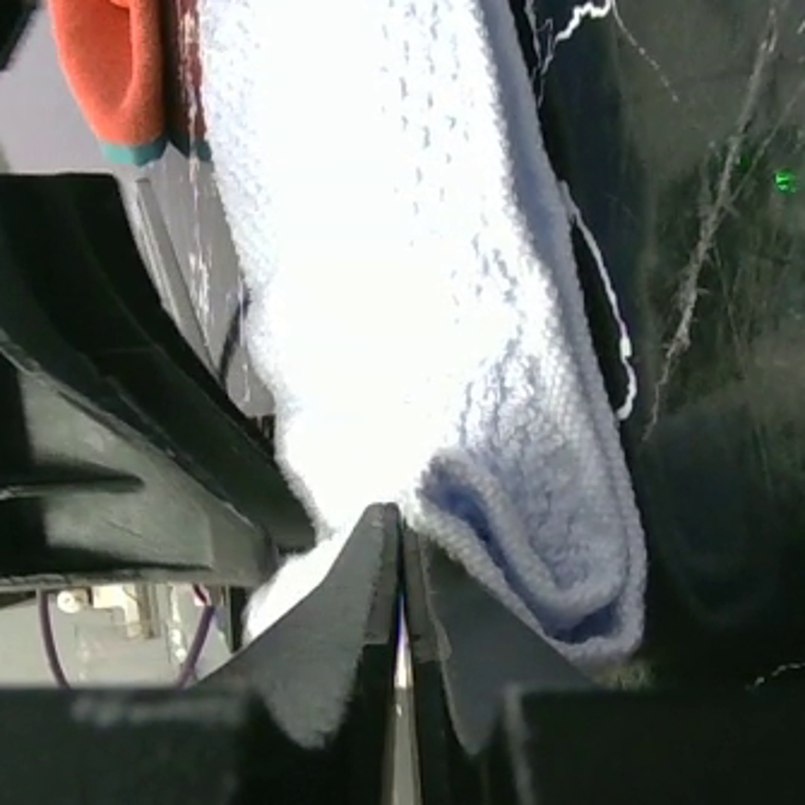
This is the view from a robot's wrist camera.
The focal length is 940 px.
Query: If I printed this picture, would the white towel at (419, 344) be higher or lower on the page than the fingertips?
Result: In the picture, the white towel at (419, 344) appears higher than the fingertips.
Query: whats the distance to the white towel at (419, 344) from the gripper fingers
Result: Close to 29 millimetres.
